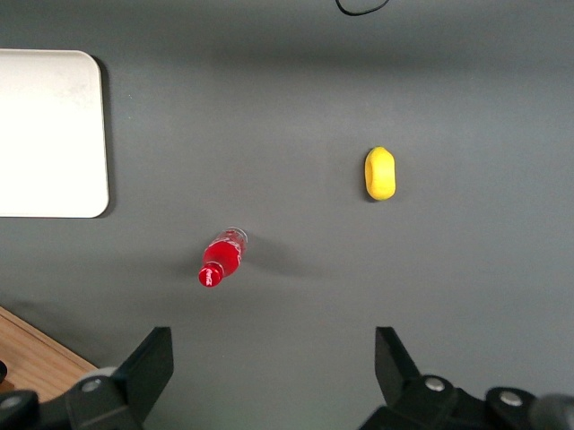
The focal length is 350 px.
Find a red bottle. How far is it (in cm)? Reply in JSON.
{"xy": [221, 257], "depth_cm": 45.8}
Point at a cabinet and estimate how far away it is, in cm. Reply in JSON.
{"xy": [36, 358], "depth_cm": 57.4}
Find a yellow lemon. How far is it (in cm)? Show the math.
Position in the image: (378, 172)
Edge pixels: (380, 146), (380, 200)
Size in pixels = 200 - 146 = 54 px
True size: about 8.6 cm
Depth = focal length * true size / size in pixels = 350 * 8.6 / 54 = 55.7 cm
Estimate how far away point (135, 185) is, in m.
0.588
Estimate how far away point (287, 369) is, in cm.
64.3
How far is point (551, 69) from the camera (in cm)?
56.9
